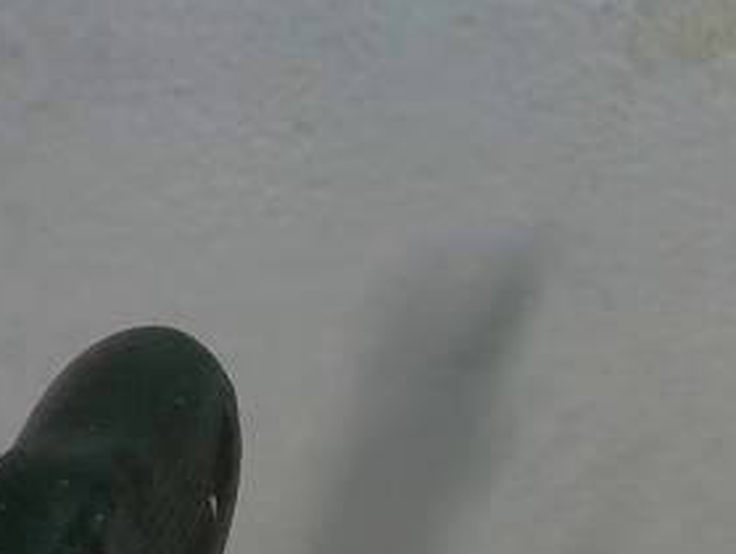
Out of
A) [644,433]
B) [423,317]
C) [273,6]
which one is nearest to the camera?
[273,6]

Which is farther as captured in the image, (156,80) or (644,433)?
(644,433)

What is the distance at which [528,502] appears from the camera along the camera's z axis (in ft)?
1.20

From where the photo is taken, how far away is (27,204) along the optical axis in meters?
0.26

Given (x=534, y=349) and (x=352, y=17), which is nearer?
(x=352, y=17)

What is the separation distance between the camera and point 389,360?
313 millimetres

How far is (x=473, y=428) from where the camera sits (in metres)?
0.34

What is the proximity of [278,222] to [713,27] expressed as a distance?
4.86 inches

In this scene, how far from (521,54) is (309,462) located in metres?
0.14

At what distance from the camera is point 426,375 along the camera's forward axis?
1.050 ft

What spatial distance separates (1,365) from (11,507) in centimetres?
22.0

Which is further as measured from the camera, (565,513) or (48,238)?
(565,513)

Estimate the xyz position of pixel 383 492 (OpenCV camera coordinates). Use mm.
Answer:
(5, 70, 344)

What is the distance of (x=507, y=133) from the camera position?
27.9 cm

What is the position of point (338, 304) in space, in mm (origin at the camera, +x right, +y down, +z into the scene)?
(-7, 8, 297)

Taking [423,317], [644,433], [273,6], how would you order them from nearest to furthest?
1. [273,6]
2. [423,317]
3. [644,433]

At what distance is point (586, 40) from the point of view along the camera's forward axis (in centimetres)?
27.0

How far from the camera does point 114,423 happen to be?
83 millimetres

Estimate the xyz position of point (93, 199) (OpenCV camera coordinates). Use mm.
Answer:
(-63, -18, 262)

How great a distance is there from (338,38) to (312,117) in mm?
20

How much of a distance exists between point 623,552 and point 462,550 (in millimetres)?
69

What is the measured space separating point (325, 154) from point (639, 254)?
0.10 m

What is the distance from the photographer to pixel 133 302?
0.921 ft
